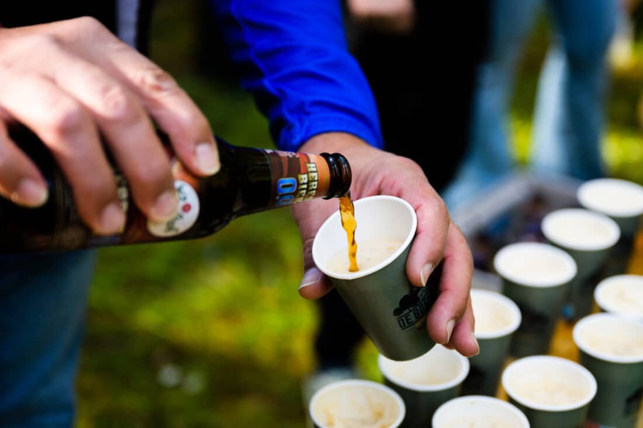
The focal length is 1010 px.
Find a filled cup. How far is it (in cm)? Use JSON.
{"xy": [379, 275], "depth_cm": 51.6}
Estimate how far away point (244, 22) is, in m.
0.674
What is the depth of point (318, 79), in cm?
64.2
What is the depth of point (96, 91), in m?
0.430
